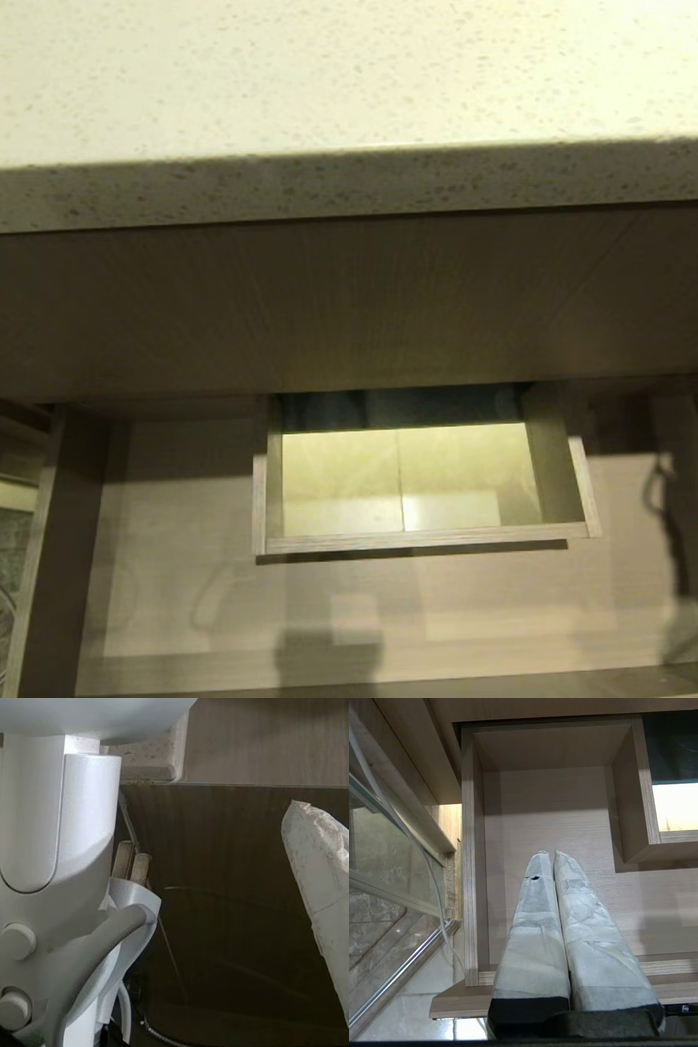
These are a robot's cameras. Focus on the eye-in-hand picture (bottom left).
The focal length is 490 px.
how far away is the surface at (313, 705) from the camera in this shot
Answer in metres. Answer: 0.306 metres
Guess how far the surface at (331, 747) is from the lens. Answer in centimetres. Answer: 29.7 centimetres
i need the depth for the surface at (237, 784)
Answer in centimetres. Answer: 29.7 centimetres
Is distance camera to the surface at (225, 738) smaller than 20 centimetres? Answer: no
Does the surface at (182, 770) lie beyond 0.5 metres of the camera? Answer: no
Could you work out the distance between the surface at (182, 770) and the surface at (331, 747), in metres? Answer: 0.083 metres
